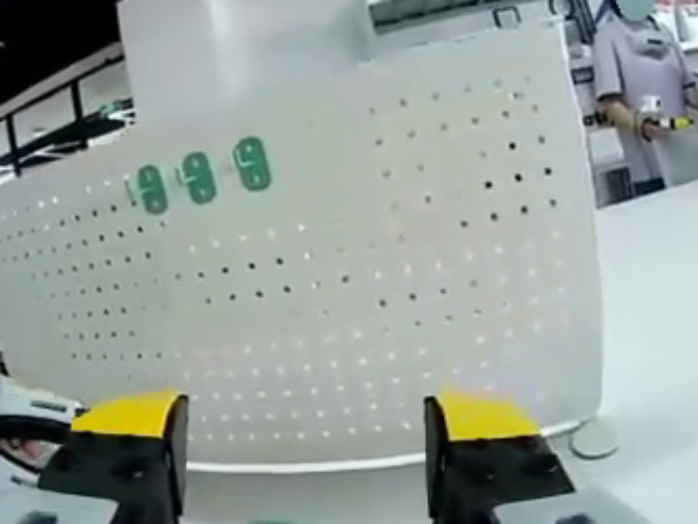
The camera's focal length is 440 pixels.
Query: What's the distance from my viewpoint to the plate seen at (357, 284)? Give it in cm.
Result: 37.0 cm
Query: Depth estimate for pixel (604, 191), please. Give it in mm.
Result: 2416 mm
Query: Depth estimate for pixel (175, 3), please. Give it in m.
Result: 2.417 m
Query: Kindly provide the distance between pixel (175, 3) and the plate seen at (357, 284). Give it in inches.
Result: 114.6 in
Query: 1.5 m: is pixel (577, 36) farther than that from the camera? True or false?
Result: True
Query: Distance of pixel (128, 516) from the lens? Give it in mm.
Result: 53 mm
